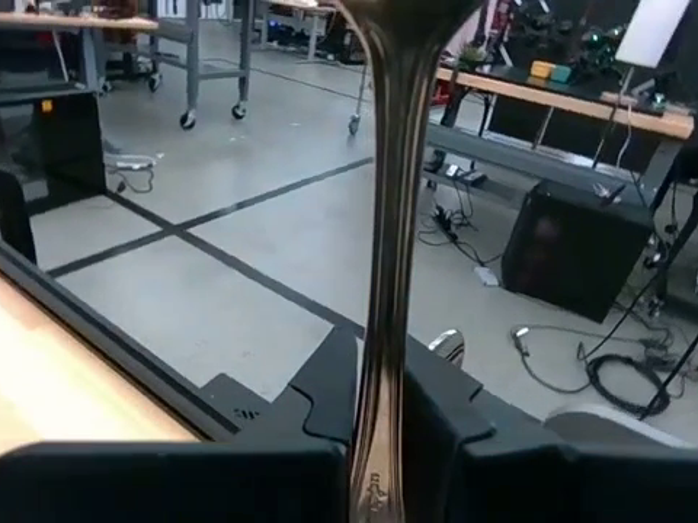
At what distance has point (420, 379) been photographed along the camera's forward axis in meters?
0.078

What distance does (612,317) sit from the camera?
220.9 cm

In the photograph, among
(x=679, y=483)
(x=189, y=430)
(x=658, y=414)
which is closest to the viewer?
(x=679, y=483)

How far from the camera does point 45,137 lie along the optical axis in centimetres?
204.6

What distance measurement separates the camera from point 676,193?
2.444 m

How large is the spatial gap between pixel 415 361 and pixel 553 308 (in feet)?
7.541

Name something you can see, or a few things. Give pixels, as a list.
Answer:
- utensil handle (391, 218)

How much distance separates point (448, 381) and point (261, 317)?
1723mm

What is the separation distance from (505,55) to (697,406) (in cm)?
183.9

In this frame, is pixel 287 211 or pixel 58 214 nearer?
pixel 58 214

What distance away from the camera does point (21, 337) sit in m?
0.351

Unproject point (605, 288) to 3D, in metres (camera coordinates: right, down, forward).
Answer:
(1.087, 0.115, 2.035)

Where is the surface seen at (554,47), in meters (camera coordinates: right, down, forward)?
(1.033, -1.080, 2.402)

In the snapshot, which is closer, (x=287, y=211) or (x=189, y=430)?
(x=189, y=430)

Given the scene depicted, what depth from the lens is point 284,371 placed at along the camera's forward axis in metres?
1.542

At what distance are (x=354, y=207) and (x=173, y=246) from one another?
108.1 centimetres

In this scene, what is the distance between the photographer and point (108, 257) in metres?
1.910

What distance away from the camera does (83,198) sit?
2.323 meters
